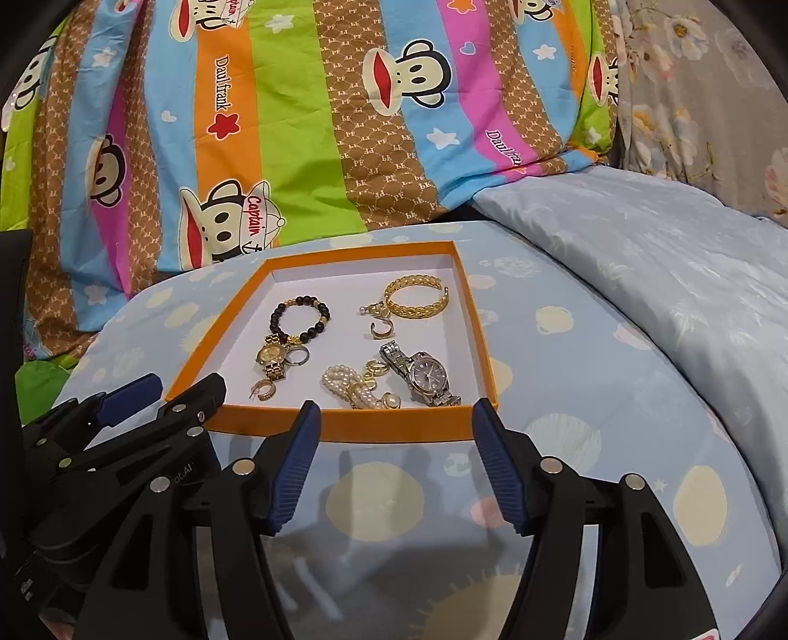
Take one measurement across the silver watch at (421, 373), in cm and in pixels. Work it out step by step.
True size ≈ 2.5 cm
Endpoints: (408, 386), (436, 359)
Size in the image = √((436 - 408)² + (386 - 359)²) = 39 px
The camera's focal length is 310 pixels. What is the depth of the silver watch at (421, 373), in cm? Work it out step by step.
Depth = focal length × true size / size in the image = 310 × 2.5 / 39 = 19.9 cm
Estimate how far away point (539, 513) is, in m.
0.060
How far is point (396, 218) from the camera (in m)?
0.493
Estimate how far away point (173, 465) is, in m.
0.072
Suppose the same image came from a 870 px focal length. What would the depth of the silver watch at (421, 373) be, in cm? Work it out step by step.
Depth = focal length × true size / size in the image = 870 × 2.5 / 39 = 55.8 cm
